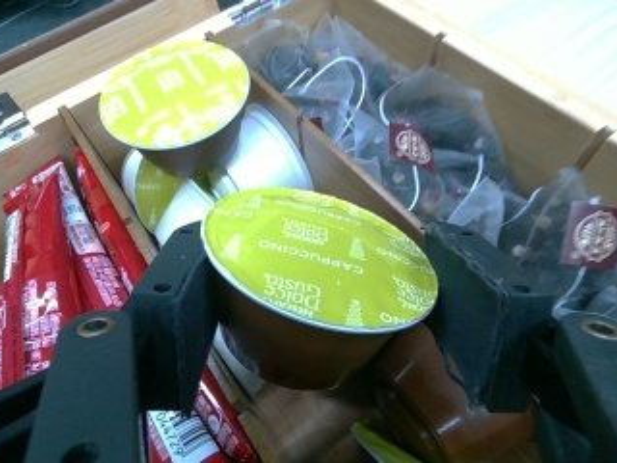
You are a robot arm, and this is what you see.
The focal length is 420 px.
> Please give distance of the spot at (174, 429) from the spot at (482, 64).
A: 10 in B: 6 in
B
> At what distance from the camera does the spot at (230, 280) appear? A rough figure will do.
3 in.
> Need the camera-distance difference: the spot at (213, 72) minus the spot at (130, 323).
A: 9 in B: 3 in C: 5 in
B
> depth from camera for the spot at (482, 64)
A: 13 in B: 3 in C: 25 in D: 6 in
D
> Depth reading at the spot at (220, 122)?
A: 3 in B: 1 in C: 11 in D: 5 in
D
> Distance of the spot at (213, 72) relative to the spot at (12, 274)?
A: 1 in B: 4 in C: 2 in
B
